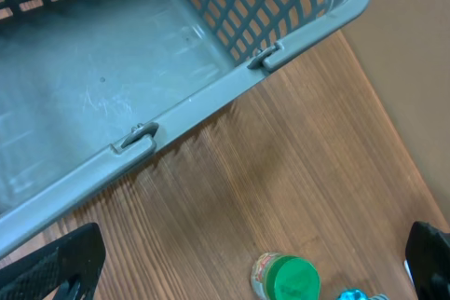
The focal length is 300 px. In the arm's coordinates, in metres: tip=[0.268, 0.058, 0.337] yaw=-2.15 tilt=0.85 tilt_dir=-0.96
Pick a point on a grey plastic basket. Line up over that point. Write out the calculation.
Grey plastic basket: at (103, 48)
Going straight down, the gripper lands at: (153, 231)
Gap right in the picture: about -0.095 m
Gap up in the picture: about 0.240 m
Picture right, in the arm's axes = (cos(yaw), sin(yaw)) = (cos(-2.15), sin(-2.15)) = (-0.547, -0.837)
Picture up, in the arm's axes = (-sin(yaw), cos(yaw)) = (0.837, -0.547)
Move = gap right * picture right + gap up * picture up = -0.095 * (-0.547, -0.837) + 0.240 * (0.837, -0.547) = (0.253, -0.052) m
Goal = tip + move = (0.268, 0.058) + (0.253, -0.052) = (0.521, 0.006) m
Distance to move = sqrt(0.253^2 + (-0.052)^2) = 0.258 m
Already lined up (within 0.02 m)? 0.258 >= 0.02, so no
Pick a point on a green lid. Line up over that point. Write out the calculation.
Green lid: at (294, 284)
Going straight down, the gripper lands at: (153, 231)
Gap right in the picture: about 0.168 m
Gap up in the picture: about -0.062 m
Picture right, in the arm's axes = (cos(yaw), sin(yaw)) = (cos(-2.15), sin(-2.15)) = (-0.547, -0.837)
Picture up, in the arm's axes = (-sin(yaw), cos(yaw)) = (0.837, -0.547)
Move = gap right * picture right + gap up * picture up = 0.168 * (-0.547, -0.837) + (-0.062) * (0.837, -0.547) = (-0.144, -0.107) m
Goal = tip + move = (0.268, 0.058) + (-0.144, -0.107) = (0.124, -0.049) m
Distance to move = sqrt((-0.144)^2 + (-0.107)^2) = 0.179 m
Already lined up (within 0.02 m)? 0.179 >= 0.02, so no
